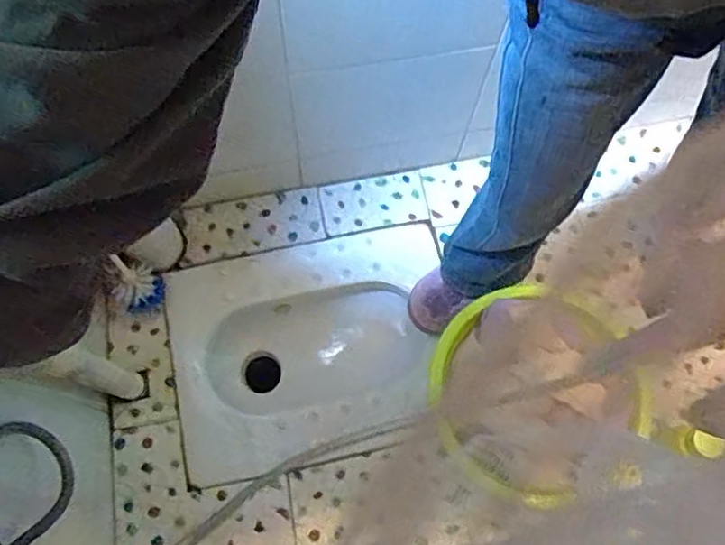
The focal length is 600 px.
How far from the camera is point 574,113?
1.929ft

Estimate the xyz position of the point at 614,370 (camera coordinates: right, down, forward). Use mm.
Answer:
(408, 158, 969)

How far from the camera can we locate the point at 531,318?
102.0 cm

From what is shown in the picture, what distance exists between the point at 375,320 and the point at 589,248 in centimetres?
45.3

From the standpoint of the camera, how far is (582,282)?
118.6 centimetres

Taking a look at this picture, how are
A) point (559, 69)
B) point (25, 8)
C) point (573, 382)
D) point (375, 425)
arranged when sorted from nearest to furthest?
point (25, 8) → point (559, 69) → point (573, 382) → point (375, 425)

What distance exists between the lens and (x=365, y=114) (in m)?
1.058

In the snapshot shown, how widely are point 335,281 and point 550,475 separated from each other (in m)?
0.525

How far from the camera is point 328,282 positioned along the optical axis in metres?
1.197

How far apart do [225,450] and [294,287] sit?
1.092 feet

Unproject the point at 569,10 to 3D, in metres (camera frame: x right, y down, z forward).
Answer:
(0.179, -0.227, 0.517)

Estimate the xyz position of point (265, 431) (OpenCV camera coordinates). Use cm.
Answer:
(-17.9, 29.4, 110.3)

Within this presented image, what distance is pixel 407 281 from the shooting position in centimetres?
118.4

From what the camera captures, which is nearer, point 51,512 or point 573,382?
point 51,512

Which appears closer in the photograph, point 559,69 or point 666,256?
point 559,69

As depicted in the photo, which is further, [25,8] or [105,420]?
[105,420]

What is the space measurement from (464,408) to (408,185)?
1.608 feet

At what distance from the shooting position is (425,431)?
1072 millimetres

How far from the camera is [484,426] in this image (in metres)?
0.969

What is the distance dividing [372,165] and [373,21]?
460mm

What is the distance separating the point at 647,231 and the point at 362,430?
700mm

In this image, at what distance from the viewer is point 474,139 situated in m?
1.188

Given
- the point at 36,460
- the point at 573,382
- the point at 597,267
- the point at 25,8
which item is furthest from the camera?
the point at 597,267
